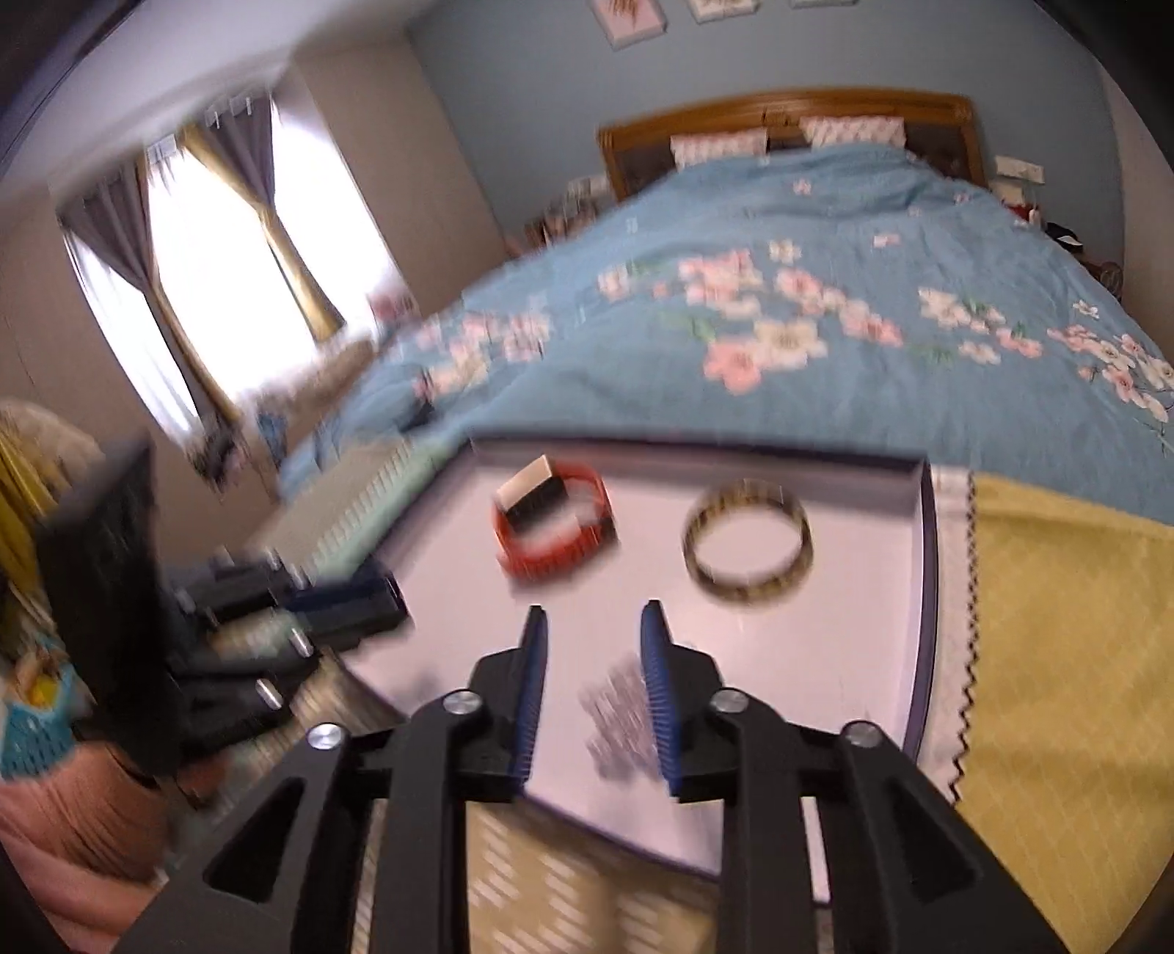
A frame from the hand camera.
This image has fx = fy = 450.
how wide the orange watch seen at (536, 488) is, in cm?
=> 6.6 centimeters
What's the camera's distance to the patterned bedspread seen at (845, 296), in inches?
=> 20.8 inches
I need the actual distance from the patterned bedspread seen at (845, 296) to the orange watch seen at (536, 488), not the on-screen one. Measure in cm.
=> 56.7 centimeters
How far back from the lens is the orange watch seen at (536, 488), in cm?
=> 26.4 centimeters
